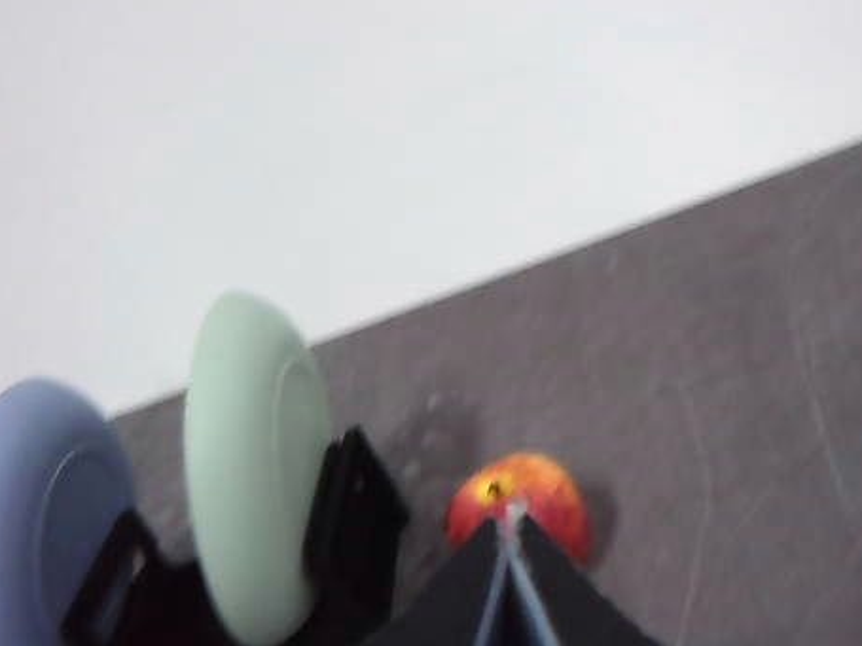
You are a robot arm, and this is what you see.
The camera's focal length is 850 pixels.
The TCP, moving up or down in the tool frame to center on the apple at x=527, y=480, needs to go 14.2 centimeters down.
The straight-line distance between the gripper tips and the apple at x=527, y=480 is 31.6 centimeters.
